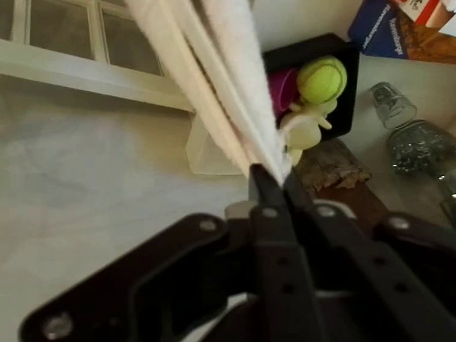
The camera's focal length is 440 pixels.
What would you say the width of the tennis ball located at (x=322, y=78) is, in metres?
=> Maybe 0.059 metres.
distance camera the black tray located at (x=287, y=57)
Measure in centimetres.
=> Its depth is about 55.0 centimetres.
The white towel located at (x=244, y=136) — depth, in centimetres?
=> The camera is 16.7 centimetres from the white towel located at (x=244, y=136).
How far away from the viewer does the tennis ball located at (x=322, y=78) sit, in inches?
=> About 21.4 inches from the camera.
